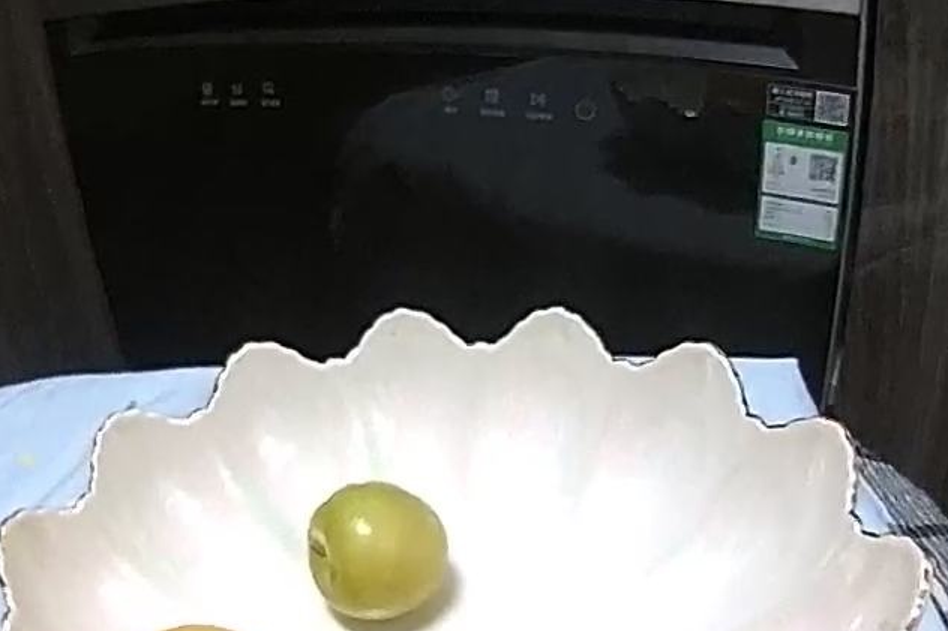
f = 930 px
Suppose the fingers open to 5 inches. Is the green grape narrow enough to slip between them? Reply YES or NO.

YES

From the camera's view, to reach the green grape, which way must the white scalloped bowl @ (644, 547) travel horizontally?

left

